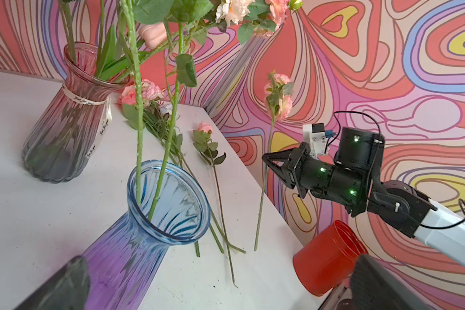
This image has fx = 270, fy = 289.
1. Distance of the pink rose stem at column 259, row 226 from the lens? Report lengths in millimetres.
712
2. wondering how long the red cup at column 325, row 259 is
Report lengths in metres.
0.181
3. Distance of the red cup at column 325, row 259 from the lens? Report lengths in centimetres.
64.1
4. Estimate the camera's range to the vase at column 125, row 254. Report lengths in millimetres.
293
